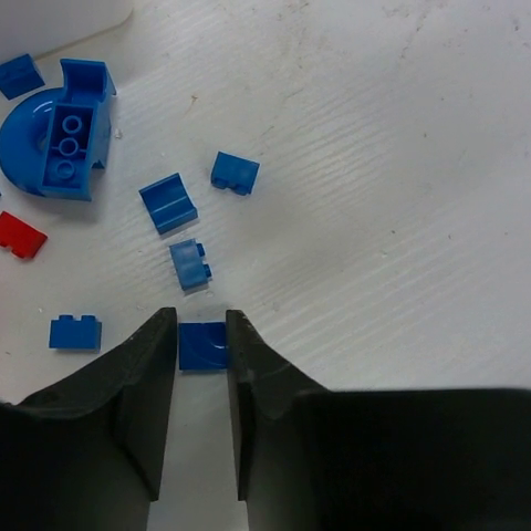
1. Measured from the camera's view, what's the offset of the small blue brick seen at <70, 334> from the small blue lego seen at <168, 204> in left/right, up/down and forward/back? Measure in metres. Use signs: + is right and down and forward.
(-0.033, 0.046, -0.008)
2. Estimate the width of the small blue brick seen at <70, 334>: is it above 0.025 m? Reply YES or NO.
NO
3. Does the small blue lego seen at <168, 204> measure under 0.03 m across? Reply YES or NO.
YES
